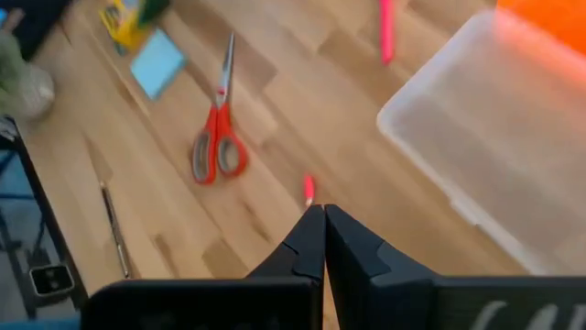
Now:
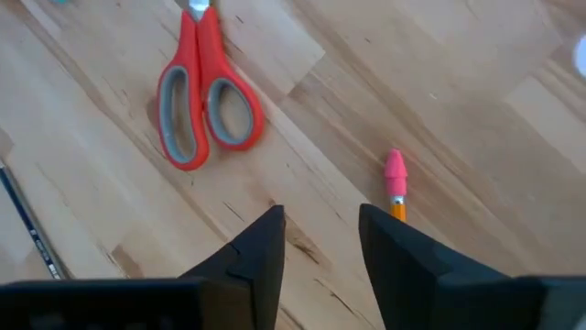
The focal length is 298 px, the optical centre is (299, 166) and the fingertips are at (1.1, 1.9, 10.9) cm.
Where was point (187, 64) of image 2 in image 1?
[210, 130]
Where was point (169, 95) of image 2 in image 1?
[199, 147]
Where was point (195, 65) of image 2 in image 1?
[214, 131]
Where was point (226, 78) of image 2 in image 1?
[228, 138]
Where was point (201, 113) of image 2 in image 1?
[214, 156]
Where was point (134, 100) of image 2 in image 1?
[180, 149]
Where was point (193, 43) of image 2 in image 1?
[214, 120]
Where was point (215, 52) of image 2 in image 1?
[225, 124]
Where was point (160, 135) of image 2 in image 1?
[192, 168]
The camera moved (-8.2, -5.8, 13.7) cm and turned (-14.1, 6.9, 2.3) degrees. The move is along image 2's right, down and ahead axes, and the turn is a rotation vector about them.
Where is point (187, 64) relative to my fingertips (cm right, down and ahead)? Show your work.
Match in image 1: (210, 130)
Lens distortion: small
Corrected for the turn = (210, 130) rotated by (14.1, -6.9, -2.3) degrees = (159, 53)
Parallax in x = 159 − 187 = -28 px
Pixels from centre = 159 − 299 = -140 px
Depth = (focal length × move right − pixels from centre × move ahead) ÷ parallax = (298 × (-8.2) − (-140) × 13.7) ÷ (-28) = (-2443.6 − (-1918)) ÷ (-28) = -525.6 ÷ (-28) = 18.8 cm
Right of the camera = (x − centre x) × depth ÷ focal length = (187 − 299) × 18.8 ÷ 298 = -7.1 cm
Down from the camera = (y − centre y) × depth ÷ focal length = (64 − 166) × 18.8 ÷ 298 = -6.4 cm
From the fingertips = (right, down, depth) − fingertips = (-7.1, -6.4, 18.8) − (1.1, 1.9, 10.9) = (-8.2, -8.3, 7.9) cm
Would the fingertips close on that exact spot? no
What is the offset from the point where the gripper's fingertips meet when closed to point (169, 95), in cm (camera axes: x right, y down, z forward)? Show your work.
Match in image 1: (199, 147)
Lens distortion: small
Corrected for the turn = (199, 147) rotated by (14.1, -6.9, -2.3) degrees = (149, 73)
Parallax in y = 73 − 95 = -22 px
Pixels from centre = 73 − 166 = -93 px
Depth = (focal length × move down − pixels from centre × move ahead) ÷ parallax = (298 × (-5.8) − (-93) × 13.7) ÷ (-22) = (-1728.4 − (-1274.1)) ÷ (-22) = -454.3 ÷ (-22) = 20.7 cm
Right of the camera = (x − centre x) × depth ÷ focal length = (169 − 299) × 20.7 ÷ 298 = -9.0 cm
Down from the camera = (y − centre y) × depth ÷ focal length = (95 − 166) × 20.7 ÷ 298 = -4.9 cm
From the fingertips = (right, down, depth) − fingertips = (-9.0, -4.9, 20.7) − (1.1, 1.9, 10.9) = (-10.1, -6.8, 9.8) cm
Would the fingertips close on that exact spot? no
